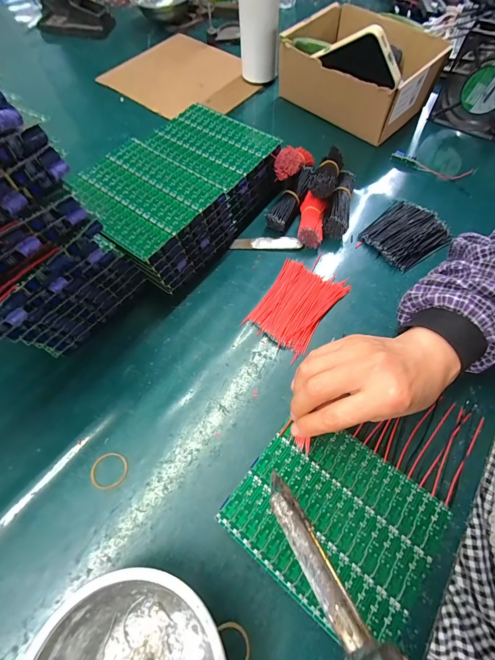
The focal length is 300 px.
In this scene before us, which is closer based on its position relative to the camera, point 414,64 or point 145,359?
point 145,359

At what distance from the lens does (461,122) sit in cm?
48.4

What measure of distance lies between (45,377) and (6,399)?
0.038m

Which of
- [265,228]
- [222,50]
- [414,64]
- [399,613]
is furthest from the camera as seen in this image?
[222,50]

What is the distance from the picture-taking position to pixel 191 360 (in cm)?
32.9

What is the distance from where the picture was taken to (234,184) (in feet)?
1.170

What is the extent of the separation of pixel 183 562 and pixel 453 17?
95.1 cm

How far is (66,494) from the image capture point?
27.3 centimetres

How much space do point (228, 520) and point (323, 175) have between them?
1.245 feet

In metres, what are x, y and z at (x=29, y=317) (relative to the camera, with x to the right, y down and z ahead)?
(-0.187, -0.011, 0.271)

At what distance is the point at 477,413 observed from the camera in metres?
0.287

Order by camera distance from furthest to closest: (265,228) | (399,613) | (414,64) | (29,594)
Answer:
(414,64), (265,228), (29,594), (399,613)

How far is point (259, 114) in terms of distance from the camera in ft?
1.783

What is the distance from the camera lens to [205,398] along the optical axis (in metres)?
0.310

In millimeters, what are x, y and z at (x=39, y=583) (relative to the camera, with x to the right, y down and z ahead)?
(-160, 196, 246)

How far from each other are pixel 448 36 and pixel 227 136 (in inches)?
20.99

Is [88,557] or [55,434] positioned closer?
[88,557]

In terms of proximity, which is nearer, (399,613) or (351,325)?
(399,613)

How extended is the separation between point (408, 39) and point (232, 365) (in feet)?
1.904

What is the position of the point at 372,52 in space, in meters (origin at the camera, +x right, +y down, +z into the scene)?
(0.158, -0.349, 0.370)

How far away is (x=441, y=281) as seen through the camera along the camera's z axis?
0.276 metres

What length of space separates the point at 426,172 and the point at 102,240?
0.454 metres

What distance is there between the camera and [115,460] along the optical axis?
286 mm
